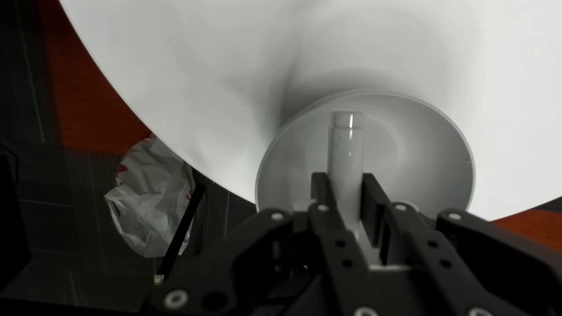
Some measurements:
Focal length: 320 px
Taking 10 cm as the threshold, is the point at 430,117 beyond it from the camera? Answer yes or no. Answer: Yes
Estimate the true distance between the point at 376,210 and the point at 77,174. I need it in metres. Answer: It's about 1.327 m.
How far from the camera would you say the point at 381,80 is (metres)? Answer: Looks like 0.283 m.
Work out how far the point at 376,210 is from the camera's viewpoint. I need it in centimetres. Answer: 13.7 cm from the camera.
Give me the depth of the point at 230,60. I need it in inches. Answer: Approximately 10.7 in.
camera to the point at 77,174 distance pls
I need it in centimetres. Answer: Approximately 119.3 cm.
